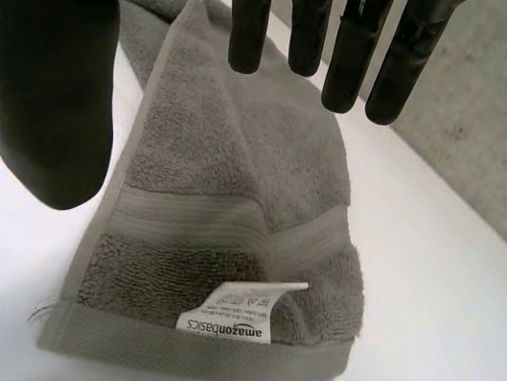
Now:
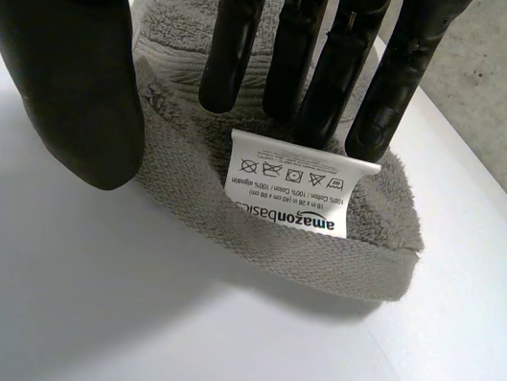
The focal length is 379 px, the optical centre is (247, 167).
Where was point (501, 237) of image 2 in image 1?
[492, 290]
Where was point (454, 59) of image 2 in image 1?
[435, 117]
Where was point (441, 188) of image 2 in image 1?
[425, 249]
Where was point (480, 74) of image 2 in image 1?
[460, 129]
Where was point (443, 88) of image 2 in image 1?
[429, 145]
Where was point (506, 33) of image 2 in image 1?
[477, 92]
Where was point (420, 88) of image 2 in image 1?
[407, 146]
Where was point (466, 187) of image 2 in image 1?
[454, 243]
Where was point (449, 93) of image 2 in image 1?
[434, 149]
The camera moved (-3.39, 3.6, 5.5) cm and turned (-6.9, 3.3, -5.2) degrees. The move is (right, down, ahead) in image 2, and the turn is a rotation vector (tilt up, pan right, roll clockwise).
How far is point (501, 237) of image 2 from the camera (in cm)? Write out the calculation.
In image 1: (492, 290)
Lens distortion: small
With the camera's turn undone = (492, 290) rotated by (6.9, -3.3, 5.2) degrees = (446, 257)
Shift in x = 446 - 501 = -55 px
Pixels from centre = 446 - 247 = 199 px
Depth = (focal length * move right - pixels from centre * move ahead) / shift = (379 * (-3.39) - 199 * 5.5) / (-55) = (-1284.81 - 1094.5) / (-55) = -2379.31 / (-55) = 43.3 cm
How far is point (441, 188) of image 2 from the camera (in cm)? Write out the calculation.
In image 1: (425, 249)
Lens distortion: small
With the camera's turn undone = (425, 249) rotated by (6.9, -3.3, 5.2) degrees = (390, 215)
Shift in x = 390 - 441 = -51 px
Pixels from centre = 390 - 247 = 143 px
Depth = (focal length * move right - pixels from centre * move ahead) / shift = (379 * (-3.39) - 143 * 5.5) / (-51) = (-1284.81 - 786.5) / (-51) = -2071.31 / (-51) = 40.6 cm
